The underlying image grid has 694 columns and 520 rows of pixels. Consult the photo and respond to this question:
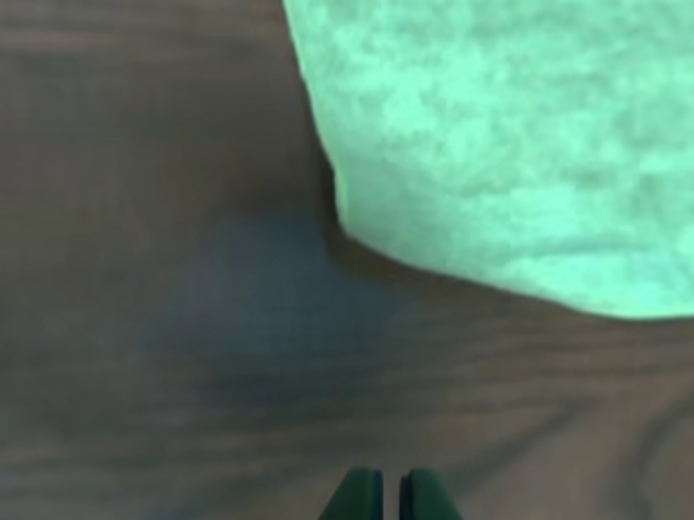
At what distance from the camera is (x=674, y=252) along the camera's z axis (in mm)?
280

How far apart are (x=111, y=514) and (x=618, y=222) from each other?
0.754 ft

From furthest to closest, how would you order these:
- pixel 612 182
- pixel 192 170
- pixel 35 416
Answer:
pixel 612 182 > pixel 192 170 > pixel 35 416

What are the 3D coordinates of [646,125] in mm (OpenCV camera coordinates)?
(145, -65, 308)

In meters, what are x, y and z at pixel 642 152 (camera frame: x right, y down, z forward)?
(0.140, -0.051, 0.302)

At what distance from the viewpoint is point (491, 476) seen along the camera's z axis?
0.777ft

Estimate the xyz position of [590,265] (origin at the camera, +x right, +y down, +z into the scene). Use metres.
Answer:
(0.101, 0.002, 0.265)

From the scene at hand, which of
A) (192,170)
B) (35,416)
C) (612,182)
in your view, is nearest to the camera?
(35,416)

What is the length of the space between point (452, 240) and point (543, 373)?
64 millimetres

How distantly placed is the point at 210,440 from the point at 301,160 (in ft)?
0.39

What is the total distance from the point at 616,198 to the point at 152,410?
0.21m

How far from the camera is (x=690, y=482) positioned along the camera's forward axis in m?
0.25

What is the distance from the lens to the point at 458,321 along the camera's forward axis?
260 mm

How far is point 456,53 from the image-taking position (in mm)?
309

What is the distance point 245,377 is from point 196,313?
0.03 metres

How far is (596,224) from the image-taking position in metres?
0.28

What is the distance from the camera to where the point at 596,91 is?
0.31 m

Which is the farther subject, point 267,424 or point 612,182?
point 612,182

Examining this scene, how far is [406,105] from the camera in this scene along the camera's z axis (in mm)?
291

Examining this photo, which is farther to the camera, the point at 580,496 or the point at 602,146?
the point at 602,146

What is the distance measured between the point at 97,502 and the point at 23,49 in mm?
187

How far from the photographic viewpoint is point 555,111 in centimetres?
30.3
